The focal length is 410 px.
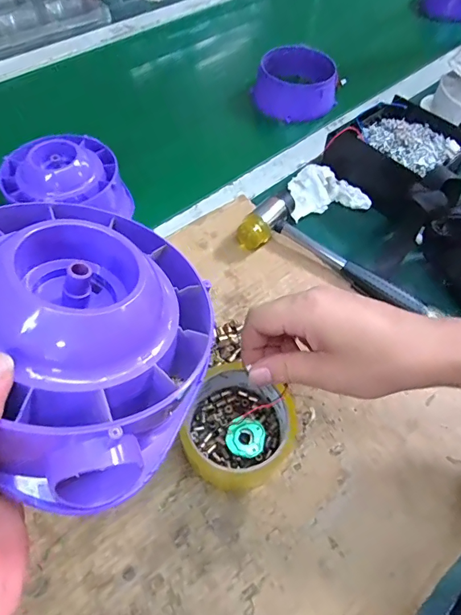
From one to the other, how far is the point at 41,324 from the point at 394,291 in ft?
1.173

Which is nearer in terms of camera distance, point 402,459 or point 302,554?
point 302,554

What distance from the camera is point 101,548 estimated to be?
12.03 inches

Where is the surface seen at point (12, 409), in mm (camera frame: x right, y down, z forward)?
(-76, 36, 145)

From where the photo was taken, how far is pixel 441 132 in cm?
51.7

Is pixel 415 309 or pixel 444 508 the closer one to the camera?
pixel 444 508

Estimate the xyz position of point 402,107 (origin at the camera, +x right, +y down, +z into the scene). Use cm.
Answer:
(22.1, -25.8, 53.4)

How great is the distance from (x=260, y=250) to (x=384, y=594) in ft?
1.078

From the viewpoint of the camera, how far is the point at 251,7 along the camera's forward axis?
1014 millimetres

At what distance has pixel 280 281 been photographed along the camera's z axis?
447 millimetres

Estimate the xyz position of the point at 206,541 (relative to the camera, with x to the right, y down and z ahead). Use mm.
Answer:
(-18, 176, 312)

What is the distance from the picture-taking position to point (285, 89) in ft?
2.030

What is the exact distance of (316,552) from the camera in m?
0.310

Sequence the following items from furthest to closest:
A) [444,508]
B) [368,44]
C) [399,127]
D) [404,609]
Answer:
[368,44] > [399,127] > [444,508] > [404,609]

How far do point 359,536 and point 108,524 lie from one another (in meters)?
0.192

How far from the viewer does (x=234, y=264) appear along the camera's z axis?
0.455 m

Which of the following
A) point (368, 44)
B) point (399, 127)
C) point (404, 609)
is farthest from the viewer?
point (368, 44)

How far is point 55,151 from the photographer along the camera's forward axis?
1.530ft

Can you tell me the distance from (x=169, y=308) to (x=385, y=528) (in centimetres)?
25.4

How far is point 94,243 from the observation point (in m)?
0.189

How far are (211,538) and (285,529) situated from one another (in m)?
0.057

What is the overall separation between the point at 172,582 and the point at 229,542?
0.047 metres

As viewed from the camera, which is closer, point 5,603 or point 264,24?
point 5,603
